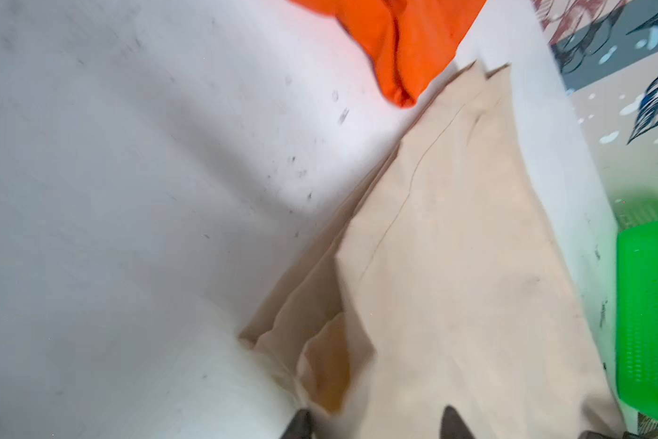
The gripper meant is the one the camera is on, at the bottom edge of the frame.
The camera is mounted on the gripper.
gripper tip distance to the orange shorts at (414,12) (m)	0.18
